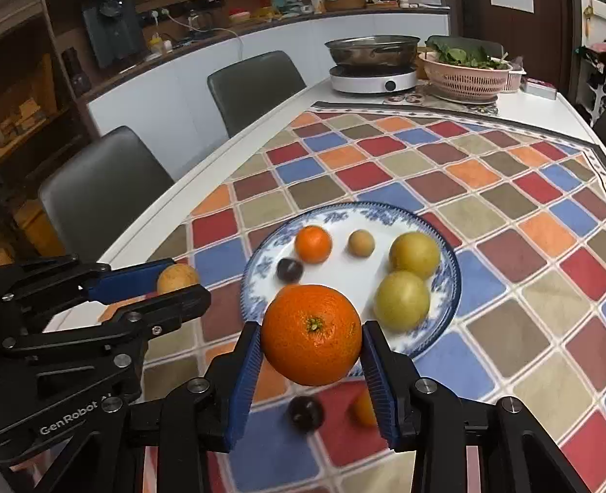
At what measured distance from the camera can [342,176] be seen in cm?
43.8

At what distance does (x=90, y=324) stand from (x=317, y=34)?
201.4cm

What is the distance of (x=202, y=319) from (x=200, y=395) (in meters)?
0.241

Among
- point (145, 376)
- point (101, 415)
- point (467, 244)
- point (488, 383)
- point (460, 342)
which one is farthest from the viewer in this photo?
point (467, 244)

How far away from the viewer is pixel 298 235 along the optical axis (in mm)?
315

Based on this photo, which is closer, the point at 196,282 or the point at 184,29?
the point at 196,282

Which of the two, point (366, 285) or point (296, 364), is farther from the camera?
point (366, 285)

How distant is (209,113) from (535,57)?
219.6 cm

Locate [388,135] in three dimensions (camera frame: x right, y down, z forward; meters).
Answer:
(0.158, -0.208, 0.517)

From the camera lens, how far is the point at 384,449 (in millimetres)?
177

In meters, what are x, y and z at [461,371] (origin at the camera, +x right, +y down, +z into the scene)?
(0.129, 0.102, 0.205)

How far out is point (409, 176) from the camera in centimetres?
40.8

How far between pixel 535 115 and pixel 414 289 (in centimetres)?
68.5

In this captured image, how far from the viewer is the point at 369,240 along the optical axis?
11.88 inches

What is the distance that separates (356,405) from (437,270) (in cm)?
15.1

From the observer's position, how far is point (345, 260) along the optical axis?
1.033 feet

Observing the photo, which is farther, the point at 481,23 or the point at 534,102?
the point at 481,23

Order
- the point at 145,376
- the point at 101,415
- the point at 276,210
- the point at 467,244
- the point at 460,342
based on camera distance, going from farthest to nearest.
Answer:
the point at 276,210
the point at 467,244
the point at 145,376
the point at 460,342
the point at 101,415

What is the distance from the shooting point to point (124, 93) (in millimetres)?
792

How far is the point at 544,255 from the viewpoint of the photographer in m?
0.259

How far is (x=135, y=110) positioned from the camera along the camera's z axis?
85.1cm

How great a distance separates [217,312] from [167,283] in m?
0.157

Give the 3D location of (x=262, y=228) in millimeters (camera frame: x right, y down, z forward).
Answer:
(-53, -23, 385)
